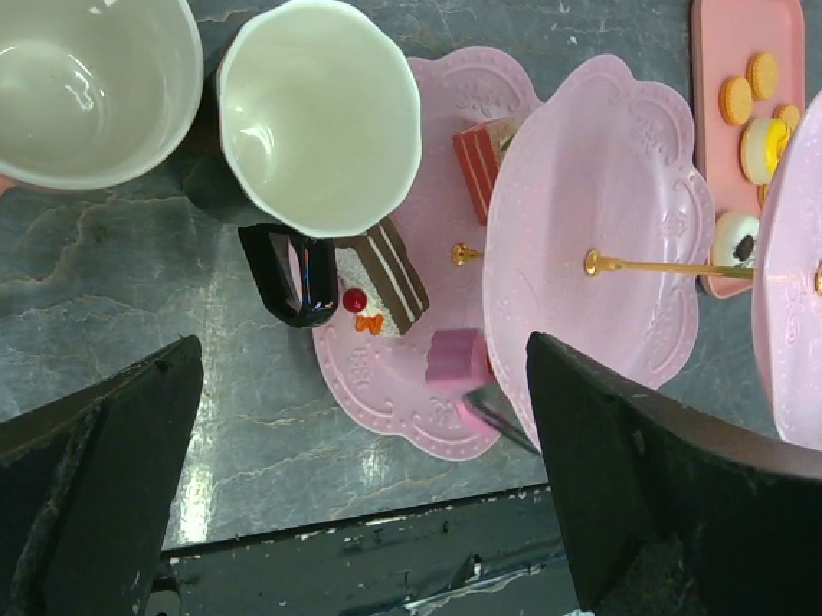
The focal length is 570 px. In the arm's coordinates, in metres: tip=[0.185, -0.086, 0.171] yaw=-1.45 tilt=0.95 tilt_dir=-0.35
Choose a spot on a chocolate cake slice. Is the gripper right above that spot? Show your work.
Chocolate cake slice: at (372, 259)
Spot straight below the gripper: (190, 299)
Error right in the image ≈ 0.094 m
Error up in the image ≈ 0.020 m
Image right, in the arm's axes = (cos(yaw), sin(yaw)) = (cos(-1.45), sin(-1.45)) = (0.121, -0.993)
Image up, in the arm's axes = (-sin(yaw), cos(yaw)) = (0.993, 0.121)
Move = error right × image right + error up × image up = 0.094 × (0.121, -0.993) + 0.020 × (0.993, 0.121) = (0.031, -0.091) m
Goal = tip + move = (0.185, -0.086) + (0.031, -0.091) = (0.216, -0.177) m
Distance to move = √(0.031² + (-0.091)²) = 0.096 m
Lined up (within 0.02 m)? 0.096 ≥ 0.02, so no
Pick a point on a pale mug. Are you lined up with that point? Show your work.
Pale mug: at (52, 58)
Spot straight below the gripper: (190, 299)
Error right in the image ≈ -0.060 m
Error up in the image ≈ 0.109 m
Image right, in the arm's axes = (cos(yaw), sin(yaw)) = (cos(-1.45), sin(-1.45)) = (0.121, -0.993)
Image up, in the arm's axes = (-sin(yaw), cos(yaw)) = (0.993, 0.121)
Move = error right × image right + error up × image up = -0.060 × (0.121, -0.993) + 0.109 × (0.993, 0.121) = (0.101, 0.073) m
Goal = tip + move = (0.185, -0.086) + (0.101, 0.073) = (0.286, -0.013) m
Distance to move = √(0.101² + 0.073²) = 0.125 m
Lined up (within 0.02 m)? 0.125 ≥ 0.02, so no
